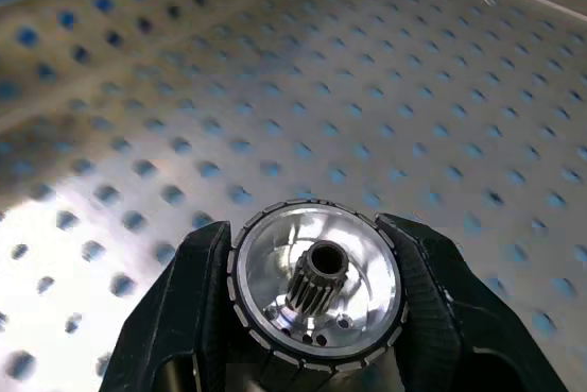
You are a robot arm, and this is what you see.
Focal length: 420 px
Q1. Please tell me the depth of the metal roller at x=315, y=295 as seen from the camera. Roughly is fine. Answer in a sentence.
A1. The metal roller at x=315, y=295 has a depth from the camera of 3in.

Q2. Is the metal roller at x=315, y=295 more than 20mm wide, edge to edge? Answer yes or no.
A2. yes

